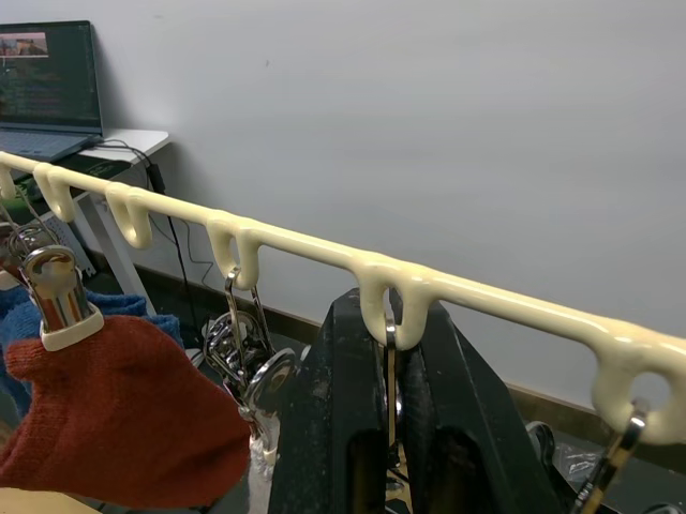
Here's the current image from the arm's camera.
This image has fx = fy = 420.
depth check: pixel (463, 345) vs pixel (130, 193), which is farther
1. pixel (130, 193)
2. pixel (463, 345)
1.
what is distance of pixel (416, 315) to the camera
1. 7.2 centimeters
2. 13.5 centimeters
1.
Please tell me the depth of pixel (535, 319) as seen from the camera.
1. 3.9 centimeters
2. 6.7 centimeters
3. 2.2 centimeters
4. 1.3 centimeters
2.
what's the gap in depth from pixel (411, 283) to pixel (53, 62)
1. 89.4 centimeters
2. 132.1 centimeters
1.
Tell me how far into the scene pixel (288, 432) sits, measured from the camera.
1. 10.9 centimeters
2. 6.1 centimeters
2.
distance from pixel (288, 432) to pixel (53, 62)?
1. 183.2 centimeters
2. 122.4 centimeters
2.
